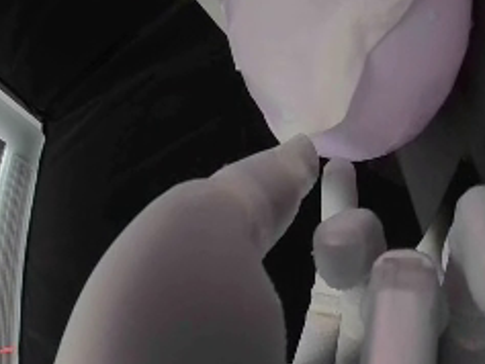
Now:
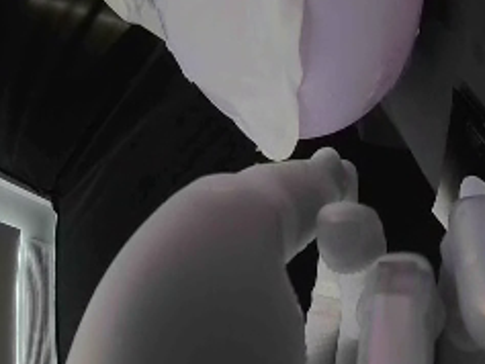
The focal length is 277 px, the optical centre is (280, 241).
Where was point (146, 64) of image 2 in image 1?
[162, 16]
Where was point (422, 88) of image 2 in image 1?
[432, 143]
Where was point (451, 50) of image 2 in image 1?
[466, 126]
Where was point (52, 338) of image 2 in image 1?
[20, 260]
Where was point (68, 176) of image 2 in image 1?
[63, 102]
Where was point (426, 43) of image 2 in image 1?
[446, 110]
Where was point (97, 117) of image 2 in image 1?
[104, 52]
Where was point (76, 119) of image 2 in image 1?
[83, 48]
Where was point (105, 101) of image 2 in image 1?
[115, 38]
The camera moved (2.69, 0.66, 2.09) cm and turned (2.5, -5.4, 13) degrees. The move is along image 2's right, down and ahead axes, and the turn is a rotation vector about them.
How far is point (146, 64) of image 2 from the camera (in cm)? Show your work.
In image 1: (162, 16)
Lens distortion: too large to triangulate
Depth by eye ≈ 113.5 cm
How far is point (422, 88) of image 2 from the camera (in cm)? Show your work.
In image 1: (432, 143)
Lens distortion: too large to triangulate
Depth by eye ≈ 21.5 cm
